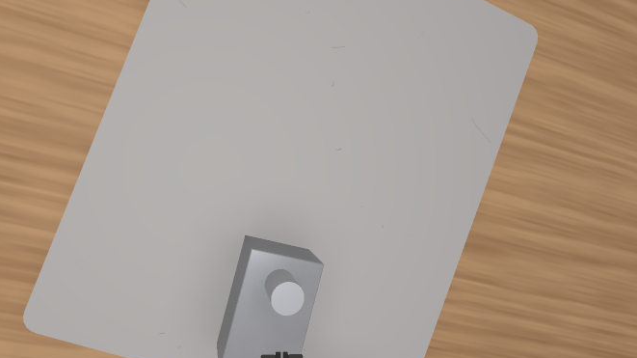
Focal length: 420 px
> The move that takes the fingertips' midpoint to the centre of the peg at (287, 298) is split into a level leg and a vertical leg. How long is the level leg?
~16 millimeters
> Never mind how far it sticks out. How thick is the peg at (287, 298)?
~18 millimeters
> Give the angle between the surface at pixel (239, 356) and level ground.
~0 degrees
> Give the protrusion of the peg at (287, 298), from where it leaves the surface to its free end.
~23 millimeters
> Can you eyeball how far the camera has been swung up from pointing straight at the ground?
~17 degrees
